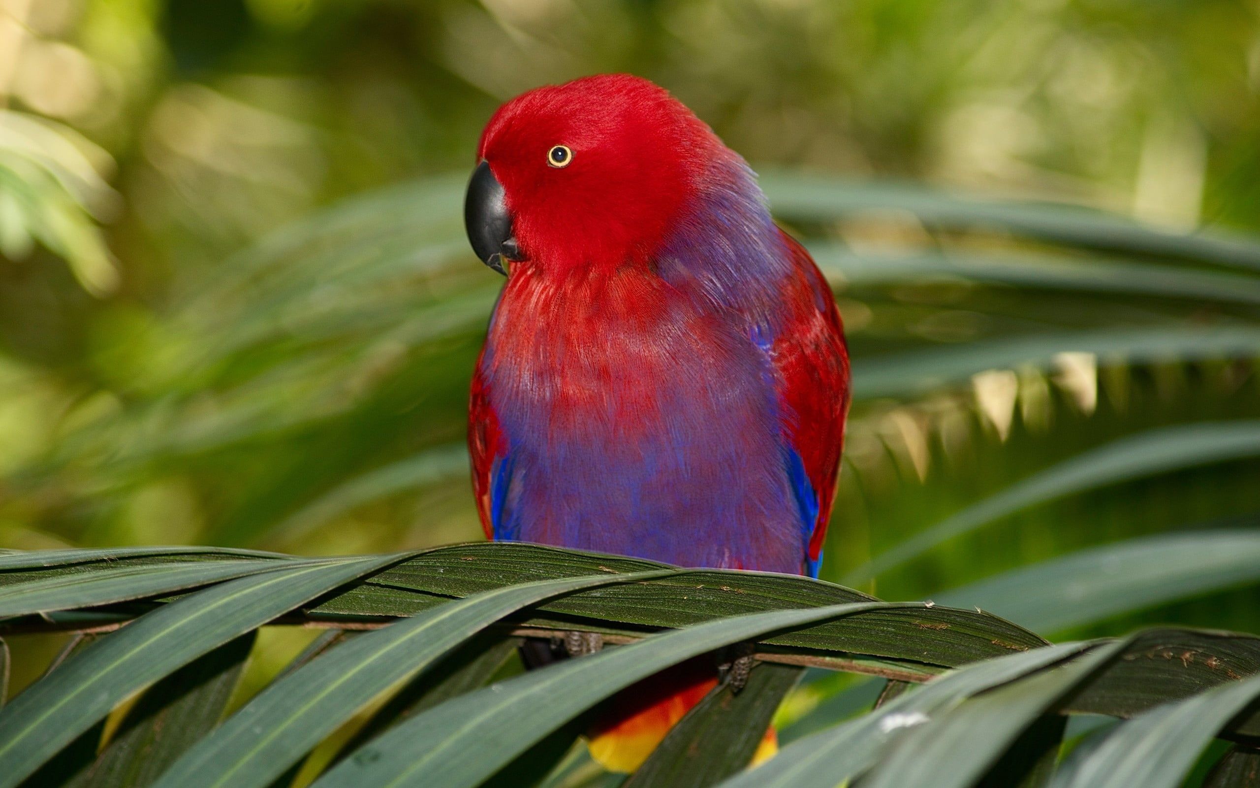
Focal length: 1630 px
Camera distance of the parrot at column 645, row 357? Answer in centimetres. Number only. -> 62.6
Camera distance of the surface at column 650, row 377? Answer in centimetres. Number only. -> 62.5
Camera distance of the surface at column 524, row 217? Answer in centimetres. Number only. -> 67.9
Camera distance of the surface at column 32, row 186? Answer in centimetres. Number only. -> 76.4
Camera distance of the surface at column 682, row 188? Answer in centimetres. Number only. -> 66.7
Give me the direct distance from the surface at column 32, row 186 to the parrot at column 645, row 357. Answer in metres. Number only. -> 0.327
